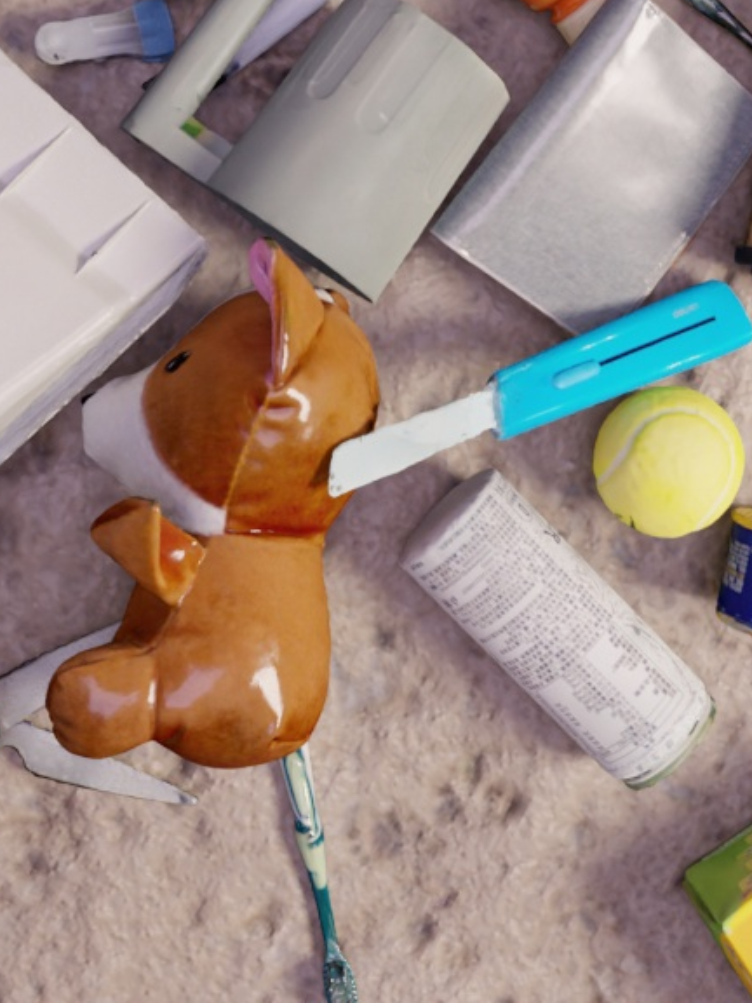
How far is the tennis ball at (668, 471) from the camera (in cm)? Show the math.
Opposite edges: (668, 385), (668, 538)
Actual span ≈ 6.6 cm
Span in pixels = 538 − 385 = 153 px
Focal length ≈ 1600 px
Distance from the camera = focal length × actual span / span in pixels = 1600 × 6.6 / 153 = 69.0 cm
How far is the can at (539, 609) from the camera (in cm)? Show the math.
Opposite edges: (434, 506), (682, 760)
Actual span ≈ 15.3 cm
Span in pixels = √((682 − 434)² + (760 − 506)²) = 355 px
Distance from the camera = focal length × actual span / span in pixels = 1600 × 15.3 / 355 = 69.0 cm
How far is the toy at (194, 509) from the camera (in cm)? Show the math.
Opposite edges: (257, 240), (194, 763)
Actual span ≈ 20.6 cm
Span in pixels = √((257 − 194)² + (763 − 240)²) = 527 px
Distance from the camera = focal length × actual span / span in pixels = 1600 × 20.6 / 527 = 62.5 cm
